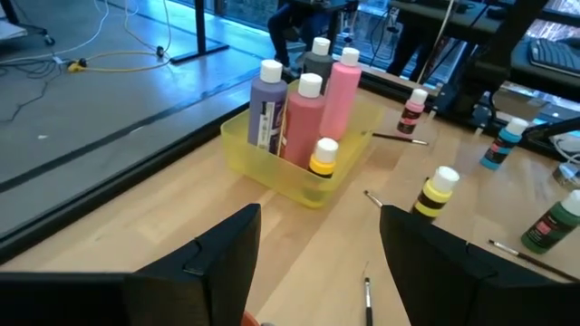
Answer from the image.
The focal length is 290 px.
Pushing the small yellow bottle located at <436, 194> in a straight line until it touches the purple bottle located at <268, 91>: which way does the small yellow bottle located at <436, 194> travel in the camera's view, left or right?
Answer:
Left
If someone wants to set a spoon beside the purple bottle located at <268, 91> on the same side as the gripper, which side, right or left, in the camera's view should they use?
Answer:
Right
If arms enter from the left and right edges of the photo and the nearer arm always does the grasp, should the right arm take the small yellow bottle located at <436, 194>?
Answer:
Yes
